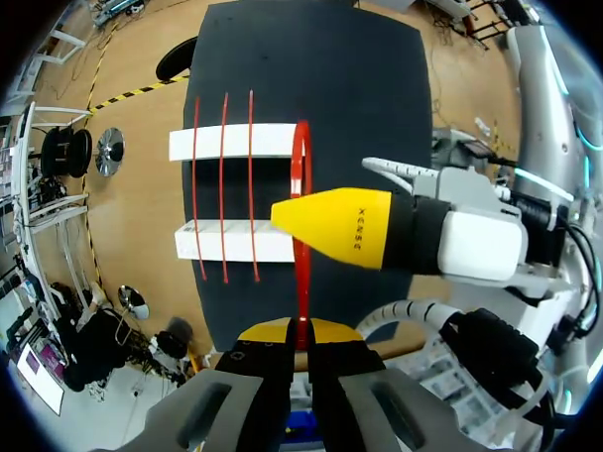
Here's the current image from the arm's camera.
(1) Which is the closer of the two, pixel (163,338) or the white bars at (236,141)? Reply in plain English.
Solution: The white bars at (236,141), it seems.
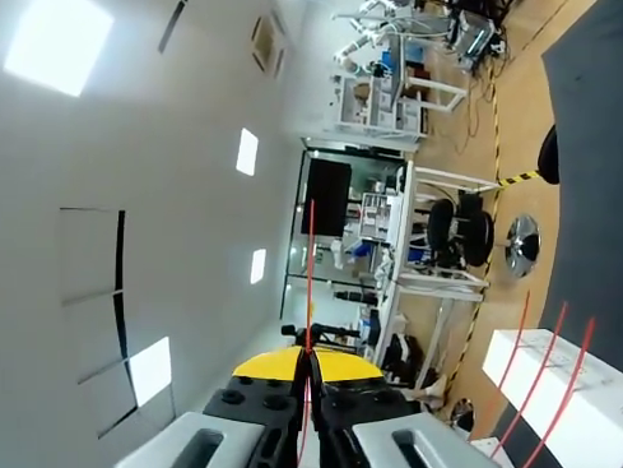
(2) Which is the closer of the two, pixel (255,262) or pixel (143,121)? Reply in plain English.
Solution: Pixel (143,121), it seems.
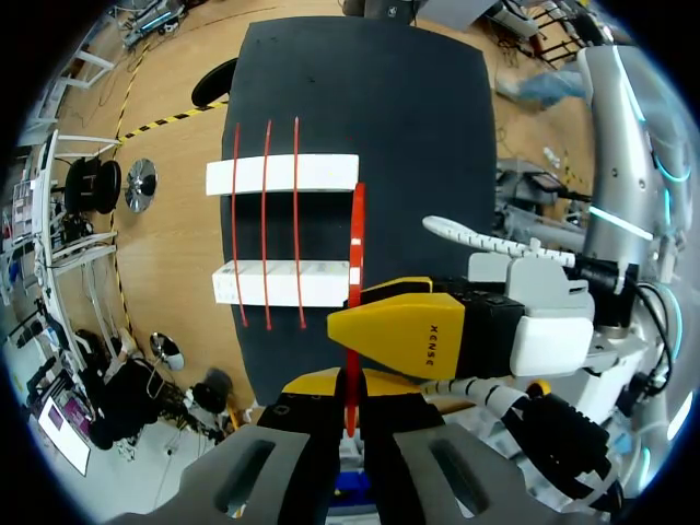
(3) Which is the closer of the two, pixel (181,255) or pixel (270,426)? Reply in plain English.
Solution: Pixel (270,426), it seems.
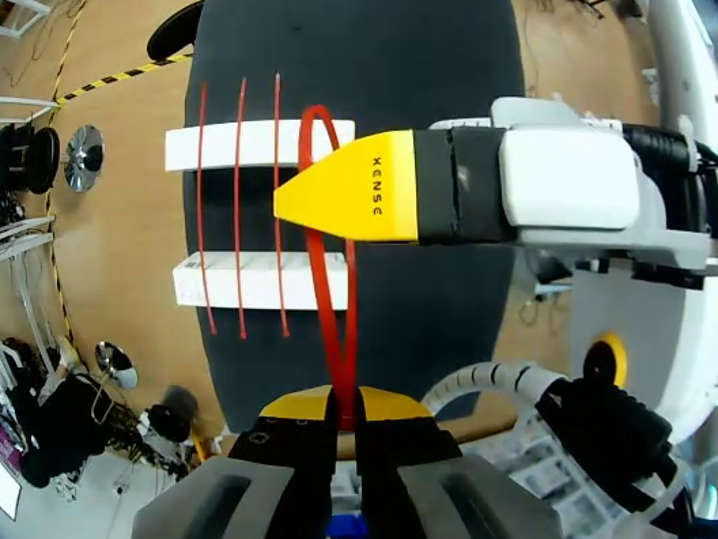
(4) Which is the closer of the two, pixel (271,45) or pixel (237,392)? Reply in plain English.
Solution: Pixel (271,45), it seems.
